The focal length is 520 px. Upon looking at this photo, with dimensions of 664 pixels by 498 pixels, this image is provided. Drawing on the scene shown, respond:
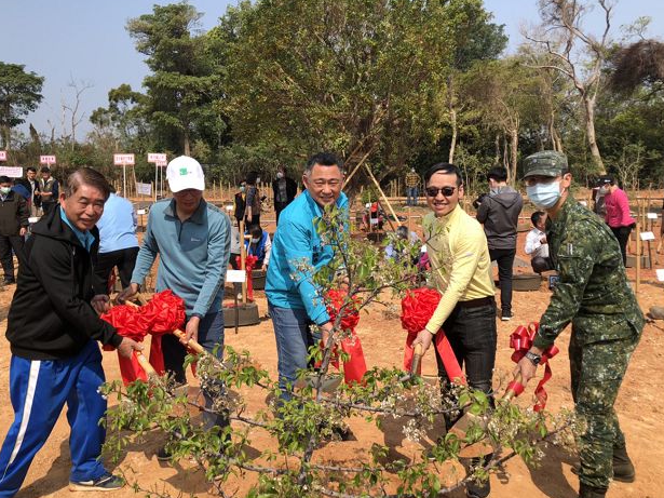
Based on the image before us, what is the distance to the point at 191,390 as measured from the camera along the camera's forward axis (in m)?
3.02

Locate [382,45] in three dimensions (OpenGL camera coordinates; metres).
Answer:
(1.54, 6.13, -15.90)

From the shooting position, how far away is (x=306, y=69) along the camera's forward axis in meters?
16.3

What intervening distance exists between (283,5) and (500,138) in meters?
22.0

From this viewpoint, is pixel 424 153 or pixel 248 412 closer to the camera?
pixel 248 412

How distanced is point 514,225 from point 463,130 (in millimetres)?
25179

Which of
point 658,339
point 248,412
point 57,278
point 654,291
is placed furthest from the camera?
point 654,291

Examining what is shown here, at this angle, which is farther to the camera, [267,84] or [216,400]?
[267,84]

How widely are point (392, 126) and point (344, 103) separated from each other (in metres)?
2.95

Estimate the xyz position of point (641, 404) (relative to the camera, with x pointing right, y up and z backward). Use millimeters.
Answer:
(2618, -1313, -4351)

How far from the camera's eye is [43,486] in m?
3.29

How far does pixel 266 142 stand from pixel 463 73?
1354 cm

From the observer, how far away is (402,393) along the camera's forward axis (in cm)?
202

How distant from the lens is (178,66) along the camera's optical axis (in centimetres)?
3402

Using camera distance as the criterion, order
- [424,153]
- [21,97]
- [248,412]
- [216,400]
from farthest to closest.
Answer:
[21,97], [424,153], [248,412], [216,400]

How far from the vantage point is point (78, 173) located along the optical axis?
2.81 m

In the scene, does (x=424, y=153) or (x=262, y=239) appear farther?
(x=424, y=153)

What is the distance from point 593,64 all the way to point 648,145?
20.4ft

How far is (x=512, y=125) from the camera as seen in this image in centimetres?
2867

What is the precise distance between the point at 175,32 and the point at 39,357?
116ft

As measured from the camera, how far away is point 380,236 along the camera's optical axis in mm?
15058

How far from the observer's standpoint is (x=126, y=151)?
38093 millimetres

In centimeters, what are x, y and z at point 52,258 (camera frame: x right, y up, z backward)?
(-142, -5, -269)
